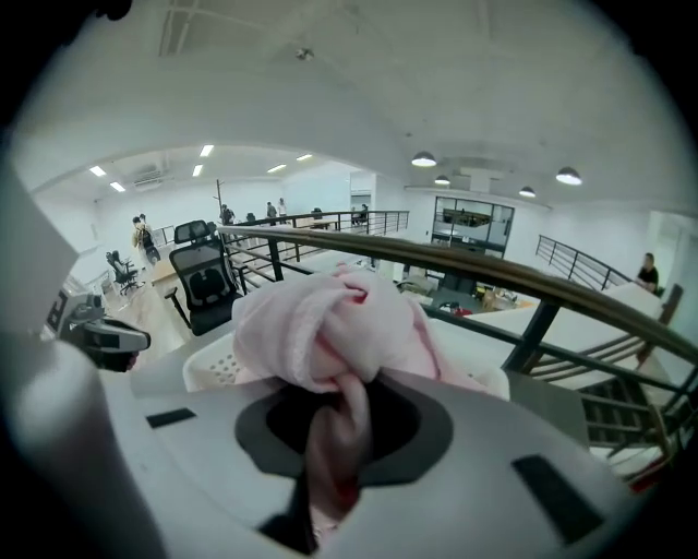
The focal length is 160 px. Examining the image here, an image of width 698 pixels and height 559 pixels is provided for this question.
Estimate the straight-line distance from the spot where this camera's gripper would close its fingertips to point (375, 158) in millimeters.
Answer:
4860

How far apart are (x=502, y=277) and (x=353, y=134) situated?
12.762 ft

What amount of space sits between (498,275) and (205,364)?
0.668 meters

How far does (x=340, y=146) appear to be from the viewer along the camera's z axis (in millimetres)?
2772

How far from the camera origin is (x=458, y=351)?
0.201 metres

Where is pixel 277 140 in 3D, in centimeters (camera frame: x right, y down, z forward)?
(-112.1, -218.8, 193.4)

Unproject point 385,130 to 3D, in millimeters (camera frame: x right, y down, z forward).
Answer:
(824, -3629, 3048)

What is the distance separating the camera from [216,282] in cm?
132.8

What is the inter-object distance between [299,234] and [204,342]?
2.086 ft

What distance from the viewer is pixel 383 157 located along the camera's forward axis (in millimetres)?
3774

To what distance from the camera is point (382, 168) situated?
408.7 centimetres

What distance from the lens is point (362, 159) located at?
3.398m

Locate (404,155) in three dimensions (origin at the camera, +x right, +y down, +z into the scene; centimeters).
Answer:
(161.8, -388.2, 415.6)

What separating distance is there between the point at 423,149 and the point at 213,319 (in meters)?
5.694

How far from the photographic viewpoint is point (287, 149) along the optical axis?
218.7cm

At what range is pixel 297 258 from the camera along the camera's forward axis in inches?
120.34

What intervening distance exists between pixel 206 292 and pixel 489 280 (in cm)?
196.1

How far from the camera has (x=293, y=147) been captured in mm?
2193

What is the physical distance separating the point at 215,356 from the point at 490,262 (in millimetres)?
651
